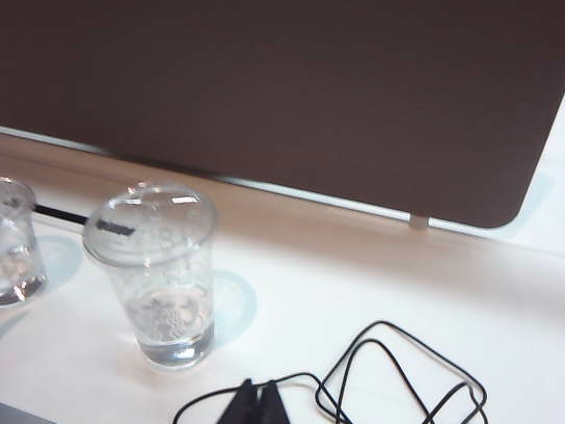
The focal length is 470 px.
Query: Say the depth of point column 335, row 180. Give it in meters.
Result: 0.557
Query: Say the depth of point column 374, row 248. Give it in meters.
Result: 0.544
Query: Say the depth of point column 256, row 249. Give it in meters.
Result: 0.545
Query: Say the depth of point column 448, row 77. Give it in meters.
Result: 0.426
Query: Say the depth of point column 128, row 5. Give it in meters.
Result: 0.507
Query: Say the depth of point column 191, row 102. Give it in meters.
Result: 0.561
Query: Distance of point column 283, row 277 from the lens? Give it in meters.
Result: 0.508
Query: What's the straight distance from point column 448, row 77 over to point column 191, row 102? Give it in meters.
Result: 0.290
